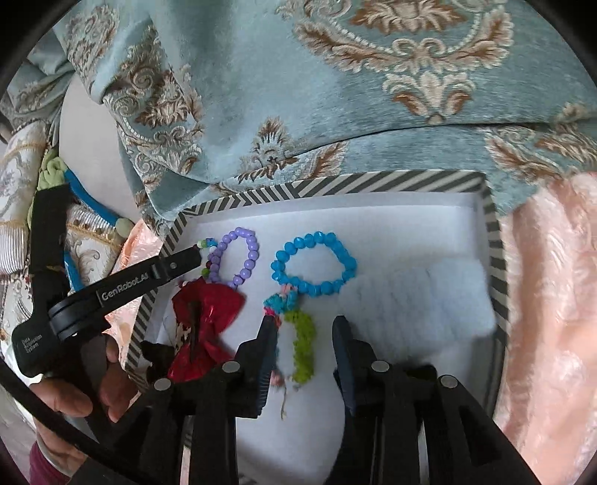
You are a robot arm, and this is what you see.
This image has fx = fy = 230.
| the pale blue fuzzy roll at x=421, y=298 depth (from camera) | 0.097 m. |
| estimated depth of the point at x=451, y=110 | 0.129 m. |
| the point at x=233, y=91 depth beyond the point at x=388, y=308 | 0.080 m. |
